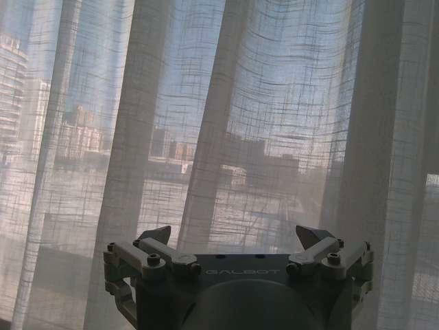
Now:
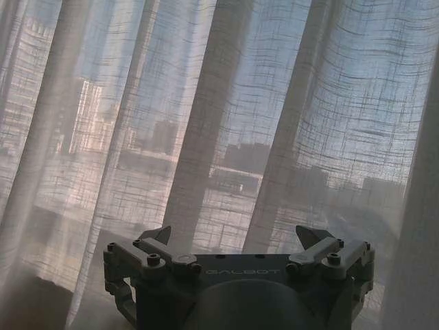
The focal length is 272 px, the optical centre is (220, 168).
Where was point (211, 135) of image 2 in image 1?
[140, 150]
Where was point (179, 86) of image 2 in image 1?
[109, 98]
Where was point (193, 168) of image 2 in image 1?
[123, 185]
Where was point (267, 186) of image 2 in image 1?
[192, 200]
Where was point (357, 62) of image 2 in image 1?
[276, 69]
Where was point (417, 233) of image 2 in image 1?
[335, 233]
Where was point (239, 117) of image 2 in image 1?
[168, 128]
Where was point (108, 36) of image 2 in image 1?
[29, 46]
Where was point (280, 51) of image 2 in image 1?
[205, 59]
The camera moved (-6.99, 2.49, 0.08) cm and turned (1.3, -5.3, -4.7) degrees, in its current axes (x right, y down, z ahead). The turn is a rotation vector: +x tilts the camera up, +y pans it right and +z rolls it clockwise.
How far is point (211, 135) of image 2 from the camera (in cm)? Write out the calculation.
Same point in image 1: (140, 150)
Lens distortion: small
Corrected for the turn = (140, 150) rotated by (-1.3, 5.3, 4.7) degrees = (168, 151)
Disparity in x = 168 - 211 = -43 px
Pixels from centre = 168 - 220 = -52 px
Depth = (focal length * move right - pixels from centre * move ahead) / disparity = (272 * (-6.99) - (-52) * 0.08) / (-43) = (-1901.28 - (-4.16)) / (-43) = -1897.12 / (-43) = 44.1 cm
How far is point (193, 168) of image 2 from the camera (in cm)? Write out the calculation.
Same point in image 1: (123, 185)
Lens distortion: small
Corrected for the turn = (123, 185) rotated by (-1.3, 5.3, 4.7) degrees = (149, 184)
Disparity in x = 149 - 193 = -44 px
Pixels from centre = 149 - 220 = -71 px
Depth = (focal length * move right - pixels from centre * move ahead) / disparity = (272 * (-6.99) - (-71) * 0.08) / (-44) = (-1901.28 - (-5.68)) / (-44) = -1895.6 / (-44) = 43.1 cm
